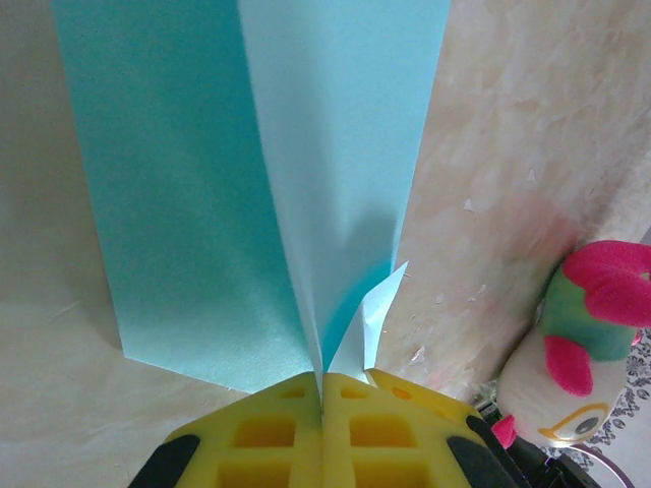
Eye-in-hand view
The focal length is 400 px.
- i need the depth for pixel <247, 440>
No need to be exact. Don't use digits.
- Seventy-two millimetres
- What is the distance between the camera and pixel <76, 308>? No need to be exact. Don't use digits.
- Eighty-nine millimetres
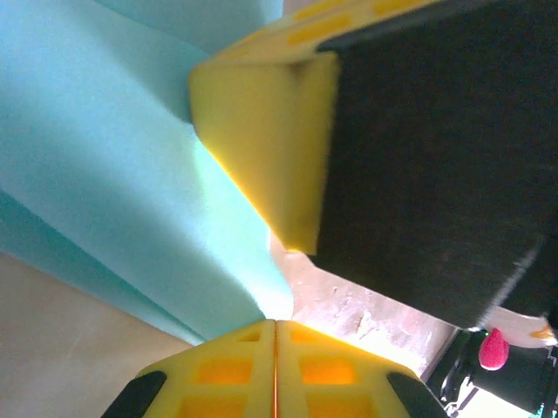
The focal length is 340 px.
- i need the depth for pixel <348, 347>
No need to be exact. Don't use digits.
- Seventy-four millimetres
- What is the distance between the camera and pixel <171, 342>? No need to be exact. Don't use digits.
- Eighty-four millimetres
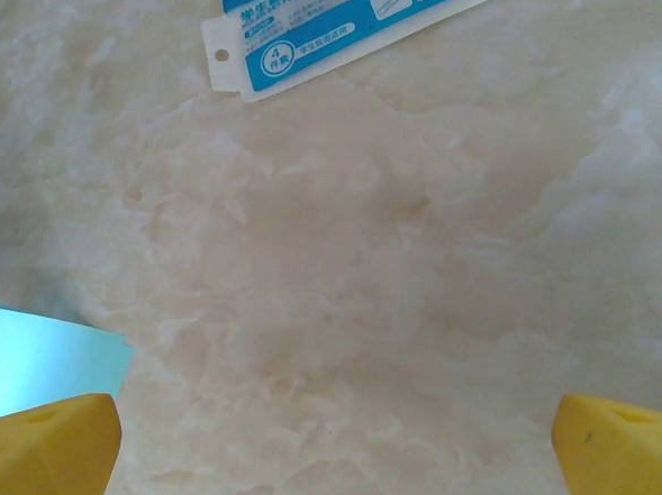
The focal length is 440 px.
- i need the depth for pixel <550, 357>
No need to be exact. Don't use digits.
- One hundred fifty millimetres
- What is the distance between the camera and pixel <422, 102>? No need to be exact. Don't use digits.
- Two hundred millimetres
